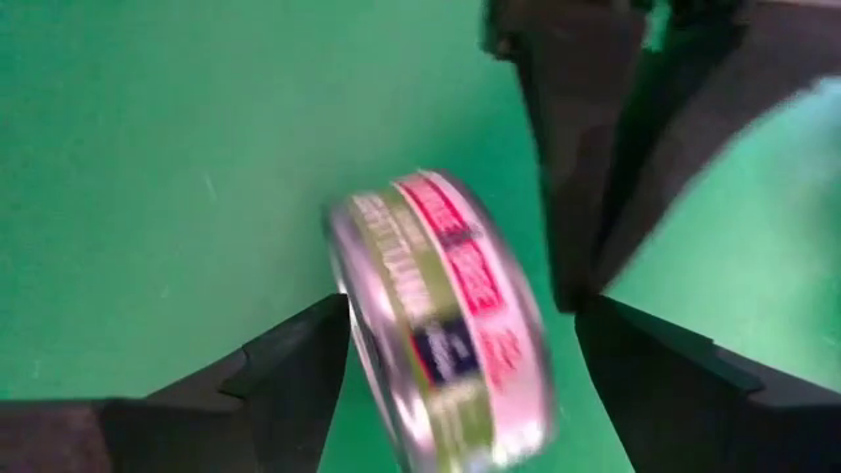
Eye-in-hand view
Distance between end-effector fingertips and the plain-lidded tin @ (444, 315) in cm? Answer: 2.2 centimetres
